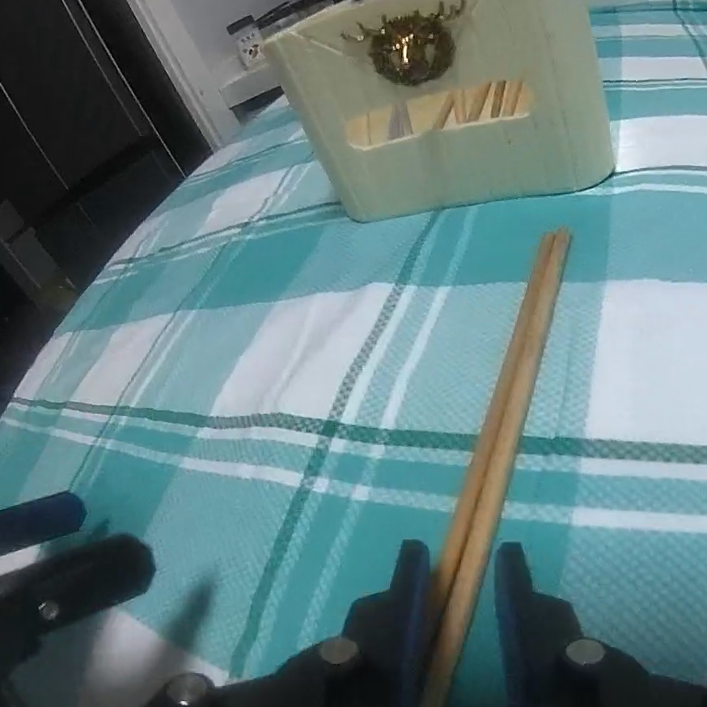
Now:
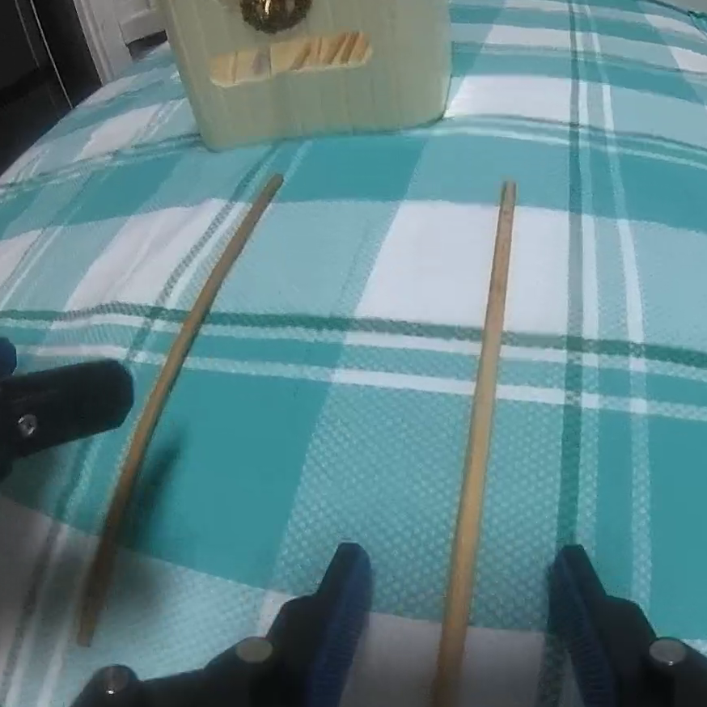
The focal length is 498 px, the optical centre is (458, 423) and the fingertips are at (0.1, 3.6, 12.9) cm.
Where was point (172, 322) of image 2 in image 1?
[355, 441]
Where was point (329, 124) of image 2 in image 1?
[493, 188]
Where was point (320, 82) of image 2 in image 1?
[478, 139]
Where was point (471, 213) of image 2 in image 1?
[686, 294]
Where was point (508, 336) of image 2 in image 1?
out of view
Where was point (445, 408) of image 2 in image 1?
out of view
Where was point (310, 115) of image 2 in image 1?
[469, 177]
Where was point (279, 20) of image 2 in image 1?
[420, 70]
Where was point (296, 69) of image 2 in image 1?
[443, 126]
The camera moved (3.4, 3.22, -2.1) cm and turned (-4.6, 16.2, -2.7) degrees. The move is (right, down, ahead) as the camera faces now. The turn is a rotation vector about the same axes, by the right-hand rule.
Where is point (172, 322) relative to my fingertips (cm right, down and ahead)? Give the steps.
In image 1: (355, 441)
Lens distortion: too large to triangulate
Depth ≈ 18.0 cm
Right of the camera ≈ -11.9 cm
Down from the camera ≈ -4.2 cm
From the fingertips = (right, down, depth) − fingertips = (-11.9, -4.2, 18.0) − (0.1, 3.6, 12.9) = (-12.0, -7.8, 5.1) cm
Between the fingers? no
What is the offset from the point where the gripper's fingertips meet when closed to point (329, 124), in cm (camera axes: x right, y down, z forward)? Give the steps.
In image 1: (493, 188)
Lens distortion: too large to triangulate
Depth ≈ 24.5 cm
Right of the camera ≈ -7.5 cm
Down from the camera ≈ -17.4 cm
From the fingertips = (right, down, depth) − fingertips = (-7.5, -17.4, 24.5) − (0.1, 3.6, 12.9) = (-7.6, -21.0, 11.6) cm
Between the fingers? no
